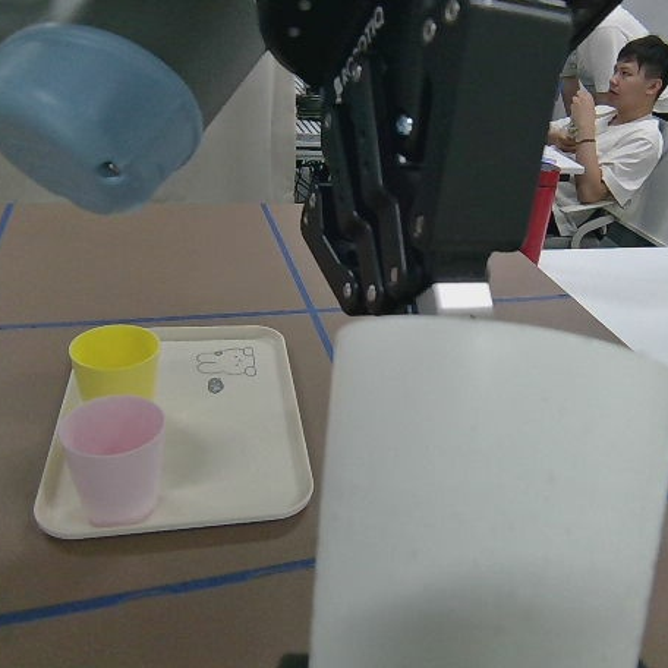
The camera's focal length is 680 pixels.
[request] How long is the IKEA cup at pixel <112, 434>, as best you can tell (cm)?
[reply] 10.0
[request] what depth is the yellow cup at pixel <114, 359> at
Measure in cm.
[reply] 64.7
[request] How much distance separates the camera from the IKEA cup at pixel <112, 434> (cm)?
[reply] 55.8
